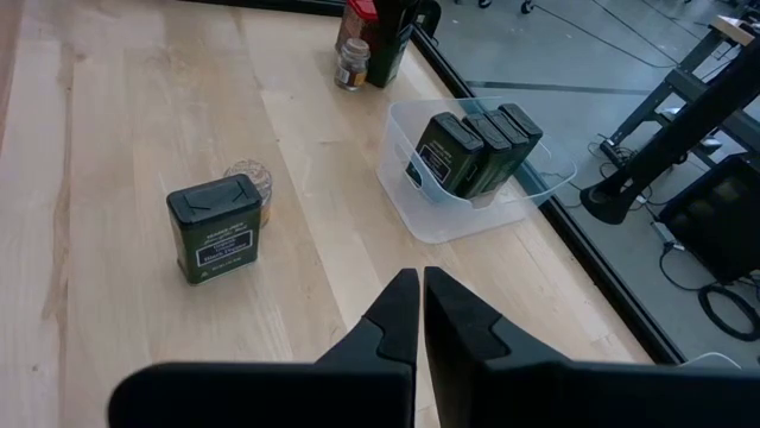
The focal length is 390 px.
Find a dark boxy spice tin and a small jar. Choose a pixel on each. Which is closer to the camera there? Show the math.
Dark boxy spice tin: at (215, 208), depth ≈ 25.9 cm
Small jar: at (354, 51), depth ≈ 50.4 cm
Comparison: 25.9 < 50.4
Closer to the camera: dark boxy spice tin
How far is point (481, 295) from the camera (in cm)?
38.5
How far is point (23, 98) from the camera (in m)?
0.367
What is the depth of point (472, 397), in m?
0.062
